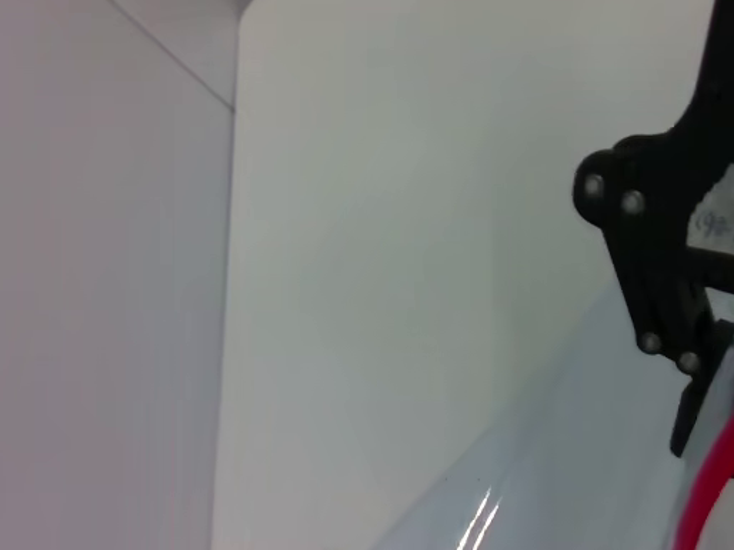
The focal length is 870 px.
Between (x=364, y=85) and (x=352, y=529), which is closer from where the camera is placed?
(x=352, y=529)

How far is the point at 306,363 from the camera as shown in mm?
484

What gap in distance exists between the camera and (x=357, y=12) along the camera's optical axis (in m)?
0.603

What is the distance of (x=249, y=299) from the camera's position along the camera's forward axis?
0.533 meters

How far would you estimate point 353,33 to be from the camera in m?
0.595

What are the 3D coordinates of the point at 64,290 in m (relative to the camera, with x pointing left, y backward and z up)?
(0.146, -0.428, -0.008)

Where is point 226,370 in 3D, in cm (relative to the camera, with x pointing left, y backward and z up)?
(8.3, -51.8, -5.7)

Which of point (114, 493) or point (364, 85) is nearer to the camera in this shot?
point (114, 493)

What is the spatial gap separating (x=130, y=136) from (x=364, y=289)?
0.164 m

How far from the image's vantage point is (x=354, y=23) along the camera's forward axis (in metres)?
0.600

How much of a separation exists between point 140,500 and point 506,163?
0.249 metres

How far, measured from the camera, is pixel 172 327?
1.595ft

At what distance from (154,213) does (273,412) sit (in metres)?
0.134

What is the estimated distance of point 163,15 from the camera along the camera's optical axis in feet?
1.913

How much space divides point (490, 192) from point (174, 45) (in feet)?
0.836

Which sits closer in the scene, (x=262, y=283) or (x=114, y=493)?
(x=114, y=493)

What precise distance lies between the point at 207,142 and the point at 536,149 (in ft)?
0.773

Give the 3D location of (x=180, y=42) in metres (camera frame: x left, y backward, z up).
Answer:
(0.124, -0.589, 0.155)

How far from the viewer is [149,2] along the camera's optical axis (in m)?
0.573

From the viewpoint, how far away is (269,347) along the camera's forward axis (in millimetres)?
506

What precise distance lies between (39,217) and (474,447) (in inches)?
9.29
